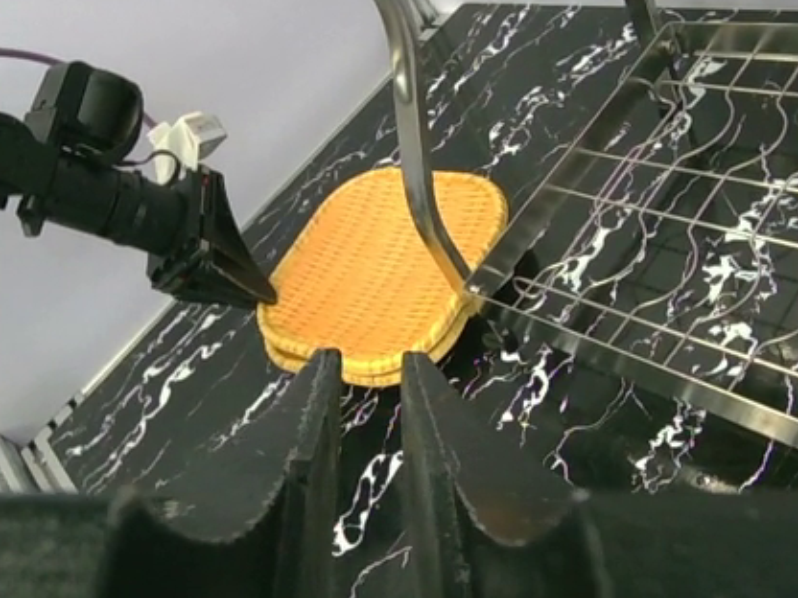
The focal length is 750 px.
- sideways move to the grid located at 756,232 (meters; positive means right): 0.262
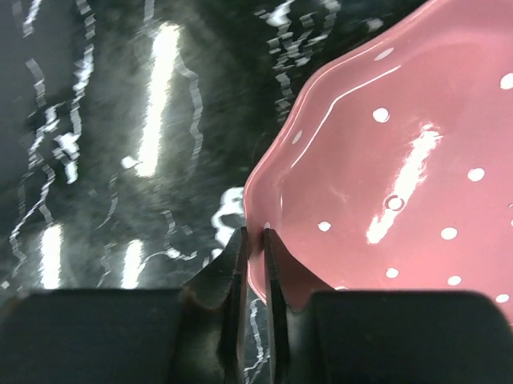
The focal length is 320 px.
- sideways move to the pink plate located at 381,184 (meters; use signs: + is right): 0.061
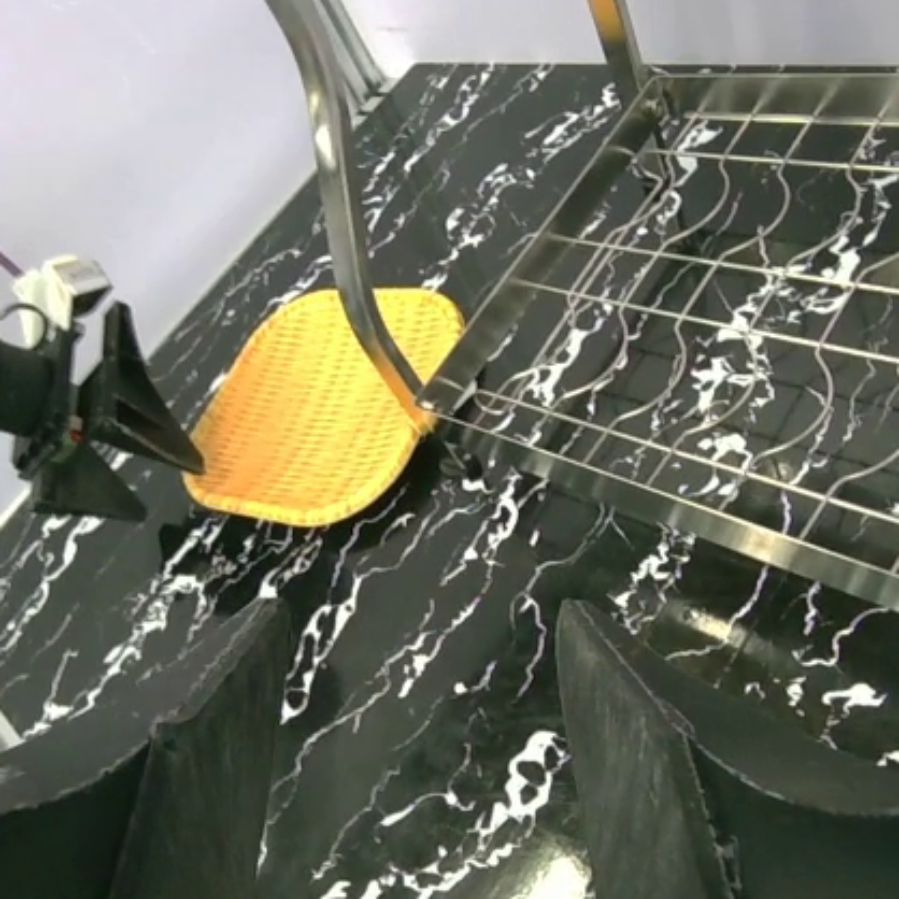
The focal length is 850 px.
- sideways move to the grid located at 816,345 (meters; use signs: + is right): 0.217
